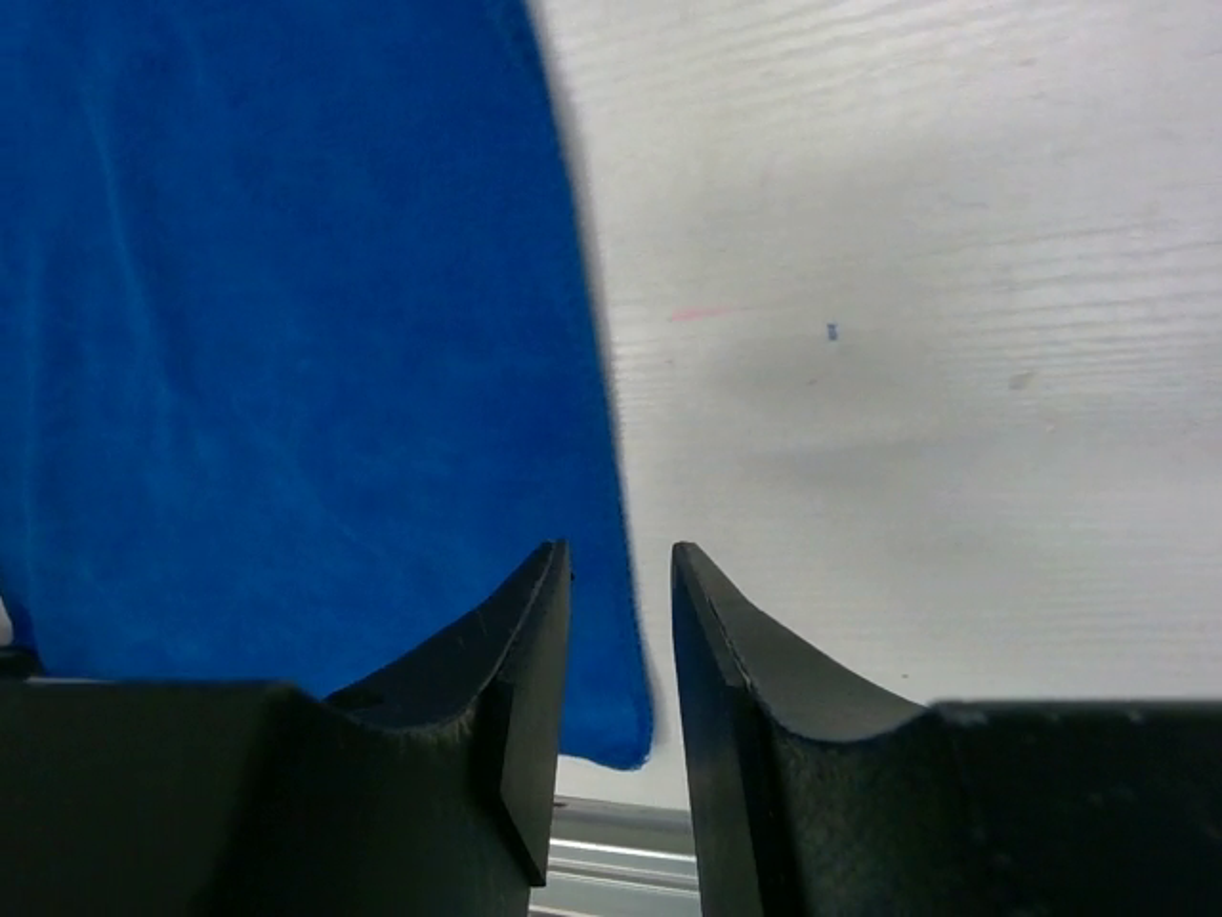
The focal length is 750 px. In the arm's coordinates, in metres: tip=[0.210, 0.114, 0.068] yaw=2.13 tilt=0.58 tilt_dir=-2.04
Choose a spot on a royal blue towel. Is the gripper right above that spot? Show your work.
Royal blue towel: pixel (302, 400)
Spot straight below the gripper: (694, 453)
Offset right in the picture ≈ -0.127 m
Offset up in the picture ≈ 0.004 m
Picture right, in the arm's axes = (cos(yaw), sin(yaw)) = (cos(2.13), sin(2.13)) = (-0.531, 0.848)
Picture up, in the arm's axes = (-sin(yaw), cos(yaw)) = (-0.848, -0.531)
Move = offset right * picture right + offset up * picture up = -0.127 * (-0.531, 0.848) + 0.004 * (-0.848, -0.531) = (0.064, -0.110) m
Target = tip + move = (0.210, 0.114) + (0.064, -0.110) = (0.274, 0.004) m
Length of the move = sqrt(0.064^2 + (-0.110)^2) = 0.127 m
Lined up (within 0.02 m)? 0.127 >= 0.02, so no
